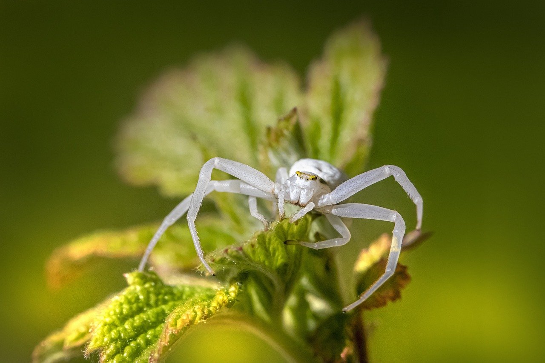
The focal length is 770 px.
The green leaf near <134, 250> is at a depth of 6 cm.
